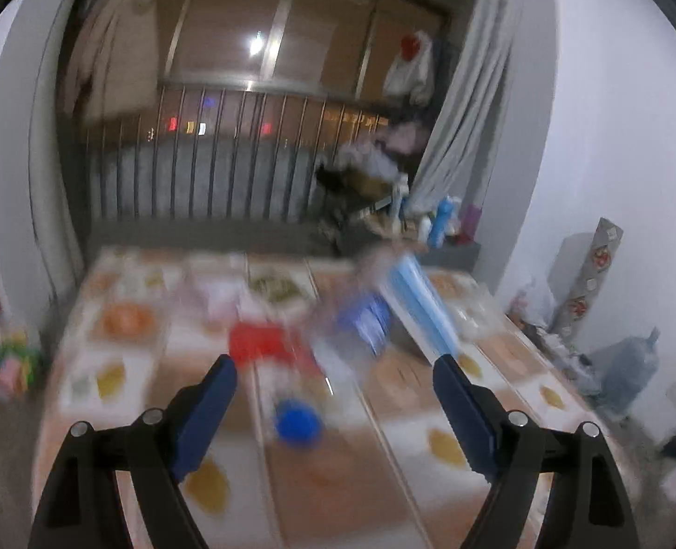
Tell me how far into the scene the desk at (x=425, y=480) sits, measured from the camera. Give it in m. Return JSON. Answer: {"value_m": 0.201}
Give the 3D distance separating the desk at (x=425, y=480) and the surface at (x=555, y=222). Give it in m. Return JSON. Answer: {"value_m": 1.514}
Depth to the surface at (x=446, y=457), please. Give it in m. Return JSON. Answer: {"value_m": 0.223}
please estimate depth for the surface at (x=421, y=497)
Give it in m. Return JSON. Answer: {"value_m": 0.184}
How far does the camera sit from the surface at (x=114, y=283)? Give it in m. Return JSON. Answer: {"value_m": 0.318}
